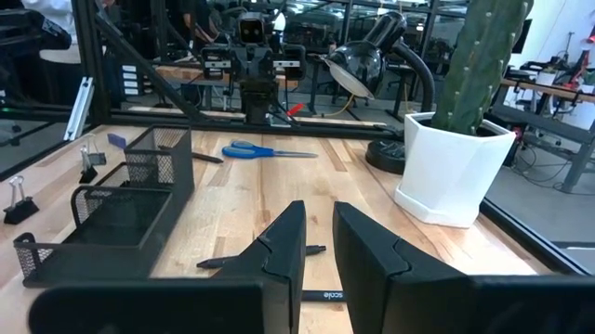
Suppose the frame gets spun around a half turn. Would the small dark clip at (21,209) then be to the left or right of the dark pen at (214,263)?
right
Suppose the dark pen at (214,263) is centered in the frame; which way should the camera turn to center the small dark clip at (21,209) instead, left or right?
left
